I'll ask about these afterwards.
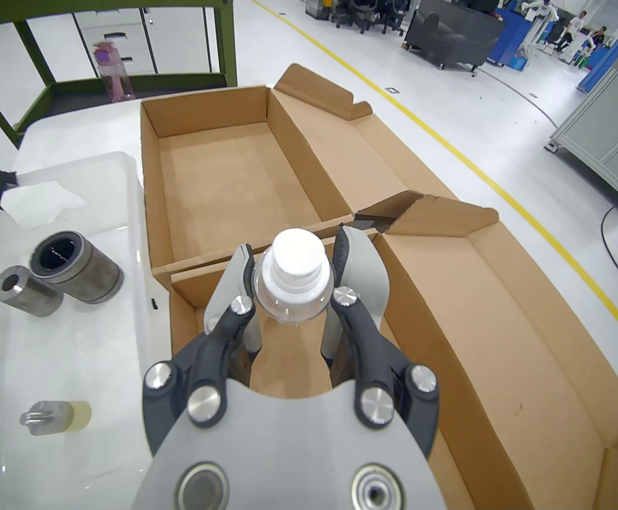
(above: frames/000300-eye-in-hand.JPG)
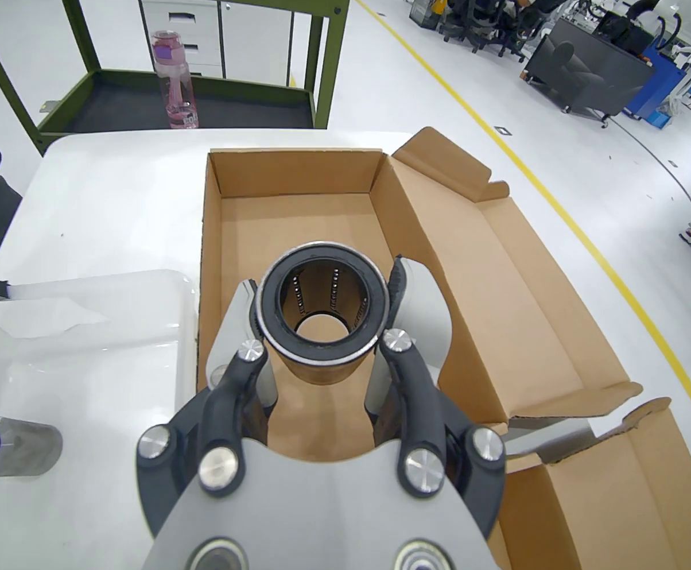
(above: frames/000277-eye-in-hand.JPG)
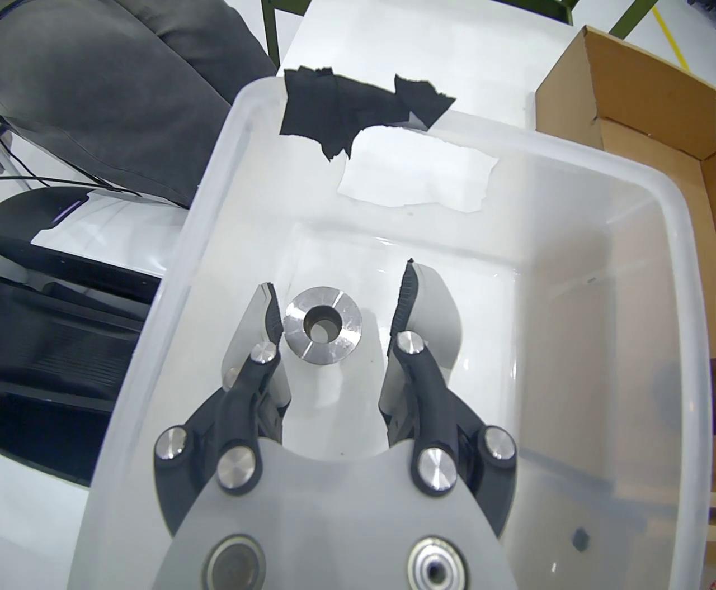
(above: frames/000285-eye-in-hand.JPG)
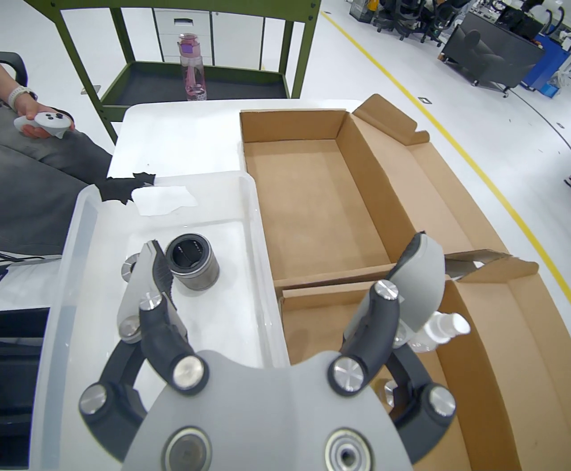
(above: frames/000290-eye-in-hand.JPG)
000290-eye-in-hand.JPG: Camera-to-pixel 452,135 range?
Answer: Close to 66.7 in.
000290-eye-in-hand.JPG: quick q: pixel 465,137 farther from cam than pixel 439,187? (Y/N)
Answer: Y
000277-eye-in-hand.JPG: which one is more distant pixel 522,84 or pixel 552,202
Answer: Pixel 522,84 is farther.
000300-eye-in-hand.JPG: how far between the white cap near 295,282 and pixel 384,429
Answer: About 2.1 in, straight-line.
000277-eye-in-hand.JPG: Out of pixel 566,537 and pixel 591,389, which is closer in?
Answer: It looks like pixel 566,537 is nearer.
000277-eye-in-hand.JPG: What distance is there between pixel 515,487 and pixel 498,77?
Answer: Best guess: 146.4 in.
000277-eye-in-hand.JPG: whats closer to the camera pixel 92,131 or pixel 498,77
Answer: Pixel 92,131 sits closer.
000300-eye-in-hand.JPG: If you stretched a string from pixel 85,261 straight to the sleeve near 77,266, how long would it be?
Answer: About 0.3 in, straight-line.
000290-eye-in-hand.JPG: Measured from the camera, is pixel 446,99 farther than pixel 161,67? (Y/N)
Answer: Y
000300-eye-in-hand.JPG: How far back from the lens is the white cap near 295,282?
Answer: Roughly 3.6 in from the viewpoint.
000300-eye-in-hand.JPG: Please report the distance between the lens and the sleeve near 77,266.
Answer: That's 8.0 in.
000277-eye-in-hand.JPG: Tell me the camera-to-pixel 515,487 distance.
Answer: 8.2 in.
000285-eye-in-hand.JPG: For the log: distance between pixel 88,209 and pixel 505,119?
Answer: Close to 25.4 in.
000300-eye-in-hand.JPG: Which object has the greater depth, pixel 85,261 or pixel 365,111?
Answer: Pixel 365,111, I'd say.
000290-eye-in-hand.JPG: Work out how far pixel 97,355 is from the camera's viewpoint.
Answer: Looks like 9.3 in.
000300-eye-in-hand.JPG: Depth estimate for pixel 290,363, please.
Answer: 9.3 in from the camera.
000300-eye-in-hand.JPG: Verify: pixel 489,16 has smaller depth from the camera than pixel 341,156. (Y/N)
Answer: N
